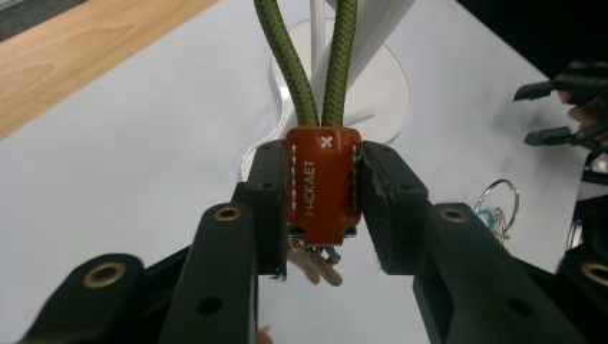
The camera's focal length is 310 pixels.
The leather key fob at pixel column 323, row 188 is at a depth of 9 cm.
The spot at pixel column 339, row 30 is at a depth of 10 cm.
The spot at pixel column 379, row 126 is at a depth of 33 cm.
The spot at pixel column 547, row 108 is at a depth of 48 cm.
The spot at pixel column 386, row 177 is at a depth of 8 cm.
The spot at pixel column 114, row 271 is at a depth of 6 cm.
